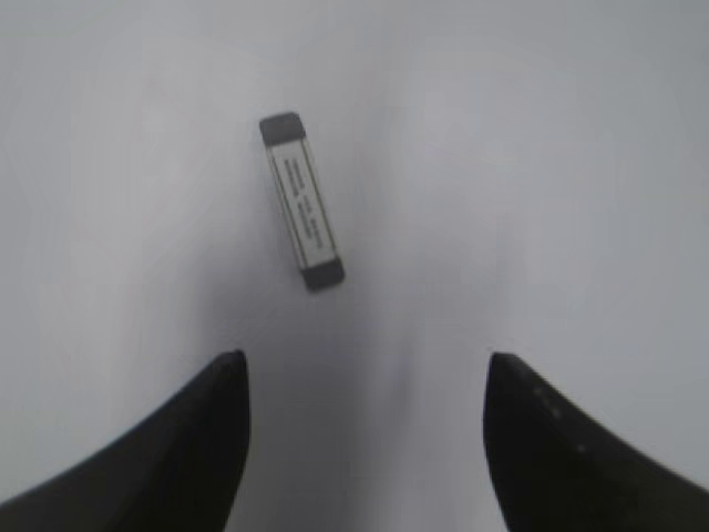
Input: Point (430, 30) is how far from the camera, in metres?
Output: I'd estimate 0.211 metres.
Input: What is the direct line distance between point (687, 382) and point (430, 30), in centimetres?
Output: That's roughly 19.0 centimetres.
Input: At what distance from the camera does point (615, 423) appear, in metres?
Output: The depth is 0.240 metres.
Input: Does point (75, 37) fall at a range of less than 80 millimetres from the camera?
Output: No.
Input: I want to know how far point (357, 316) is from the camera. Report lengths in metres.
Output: The camera is 0.215 metres from point (357, 316).
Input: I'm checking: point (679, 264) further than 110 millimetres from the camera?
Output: Yes.
